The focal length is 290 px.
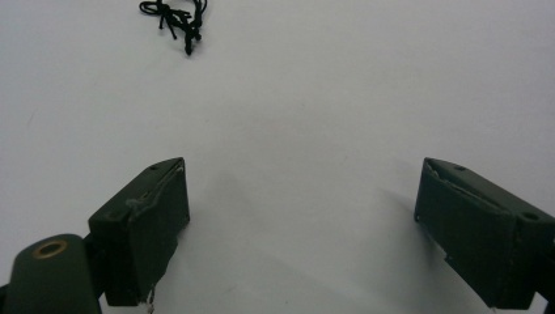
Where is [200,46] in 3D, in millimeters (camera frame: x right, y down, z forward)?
(-44, -64, 163)

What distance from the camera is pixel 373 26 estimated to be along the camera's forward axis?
17.6 centimetres

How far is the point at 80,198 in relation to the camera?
0.357ft

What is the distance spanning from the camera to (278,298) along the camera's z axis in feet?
0.298

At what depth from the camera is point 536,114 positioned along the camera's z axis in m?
0.134

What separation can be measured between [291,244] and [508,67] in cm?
15.4

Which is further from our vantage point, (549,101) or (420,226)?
(549,101)

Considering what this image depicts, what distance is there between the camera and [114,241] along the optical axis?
0.061 metres

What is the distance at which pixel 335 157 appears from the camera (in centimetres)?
12.1

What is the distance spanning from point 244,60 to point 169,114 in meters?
0.052

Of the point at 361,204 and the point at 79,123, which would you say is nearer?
the point at 361,204

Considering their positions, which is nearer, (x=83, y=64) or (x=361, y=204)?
(x=361, y=204)

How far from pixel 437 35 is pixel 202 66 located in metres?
0.140

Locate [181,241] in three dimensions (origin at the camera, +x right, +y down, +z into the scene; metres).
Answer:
(-0.034, 0.030, 0.100)

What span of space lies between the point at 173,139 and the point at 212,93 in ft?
0.105

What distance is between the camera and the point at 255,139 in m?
0.126

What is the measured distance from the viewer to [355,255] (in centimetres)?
9.9

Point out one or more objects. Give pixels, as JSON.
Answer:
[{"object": "cord", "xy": [176, 17]}]
